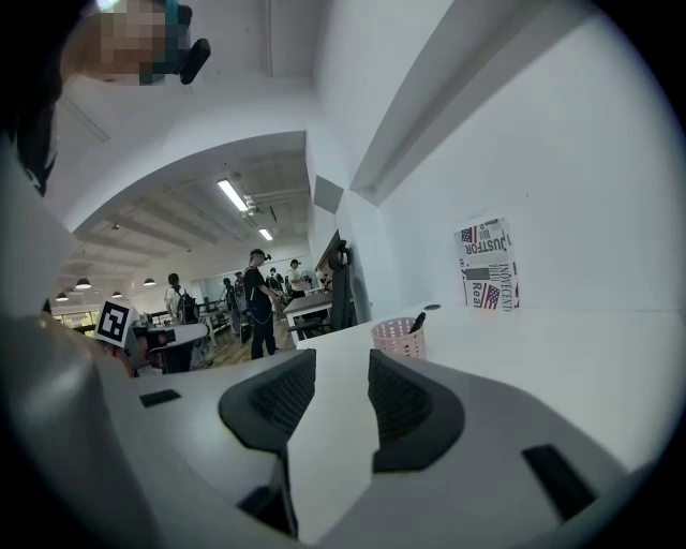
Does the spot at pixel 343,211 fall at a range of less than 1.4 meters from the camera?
Yes.
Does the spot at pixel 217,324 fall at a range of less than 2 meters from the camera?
No.
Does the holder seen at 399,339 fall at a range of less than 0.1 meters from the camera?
No.
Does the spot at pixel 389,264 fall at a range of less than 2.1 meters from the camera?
Yes.
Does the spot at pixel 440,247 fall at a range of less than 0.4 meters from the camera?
No.
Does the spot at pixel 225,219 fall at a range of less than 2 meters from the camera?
No.
